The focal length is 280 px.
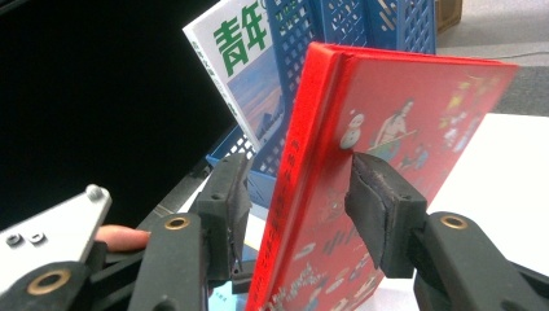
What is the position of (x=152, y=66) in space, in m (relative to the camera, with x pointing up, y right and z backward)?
(0.378, -0.517, -1.188)

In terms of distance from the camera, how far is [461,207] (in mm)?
322

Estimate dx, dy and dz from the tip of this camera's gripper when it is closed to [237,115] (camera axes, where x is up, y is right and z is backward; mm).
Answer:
(59, -56, -255)

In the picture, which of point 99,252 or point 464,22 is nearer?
point 99,252

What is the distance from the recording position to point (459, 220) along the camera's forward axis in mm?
67

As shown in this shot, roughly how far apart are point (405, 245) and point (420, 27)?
0.32m

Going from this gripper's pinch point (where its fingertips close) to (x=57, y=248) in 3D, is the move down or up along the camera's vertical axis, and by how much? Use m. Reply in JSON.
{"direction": "down", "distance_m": 0.025}

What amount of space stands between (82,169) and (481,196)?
4.043 ft

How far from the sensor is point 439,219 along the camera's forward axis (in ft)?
0.22

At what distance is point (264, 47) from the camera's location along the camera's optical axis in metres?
0.37

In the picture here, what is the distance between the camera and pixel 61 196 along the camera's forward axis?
3.425ft

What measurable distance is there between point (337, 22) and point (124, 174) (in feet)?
3.80

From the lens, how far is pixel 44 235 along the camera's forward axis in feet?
0.33

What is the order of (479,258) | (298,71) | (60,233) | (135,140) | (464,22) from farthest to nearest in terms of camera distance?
(464,22), (135,140), (298,71), (60,233), (479,258)

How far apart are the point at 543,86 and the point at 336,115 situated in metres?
1.60

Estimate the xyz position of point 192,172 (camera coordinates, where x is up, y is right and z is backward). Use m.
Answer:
(-0.089, -0.425, -1.463)

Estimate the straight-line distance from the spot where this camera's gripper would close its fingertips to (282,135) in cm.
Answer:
31.7

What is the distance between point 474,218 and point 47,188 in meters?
1.25

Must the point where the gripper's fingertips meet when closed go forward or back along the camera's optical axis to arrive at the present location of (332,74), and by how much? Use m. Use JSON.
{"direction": "back", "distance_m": 0.033}

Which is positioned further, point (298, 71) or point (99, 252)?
point (298, 71)

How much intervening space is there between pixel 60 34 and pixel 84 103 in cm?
23.3

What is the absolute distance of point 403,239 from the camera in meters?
0.07

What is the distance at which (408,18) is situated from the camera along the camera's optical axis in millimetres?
284

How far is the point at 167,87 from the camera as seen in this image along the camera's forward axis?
1.27m

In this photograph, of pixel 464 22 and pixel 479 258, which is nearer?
pixel 479 258

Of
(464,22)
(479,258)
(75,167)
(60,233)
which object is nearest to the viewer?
(479,258)

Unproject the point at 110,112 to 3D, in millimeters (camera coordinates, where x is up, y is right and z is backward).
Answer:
(173, -646, -1107)
